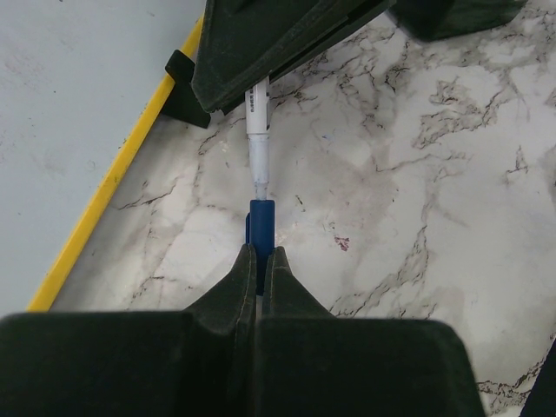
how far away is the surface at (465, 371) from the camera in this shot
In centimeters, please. 3.2 centimeters
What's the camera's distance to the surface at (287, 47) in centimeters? 11.8 centimeters
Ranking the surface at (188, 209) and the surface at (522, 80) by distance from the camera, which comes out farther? The surface at (522, 80)
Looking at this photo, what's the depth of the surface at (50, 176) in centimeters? 12.0 centimeters
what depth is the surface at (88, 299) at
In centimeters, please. 14.4 centimeters
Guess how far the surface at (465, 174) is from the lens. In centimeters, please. 20.1 centimeters
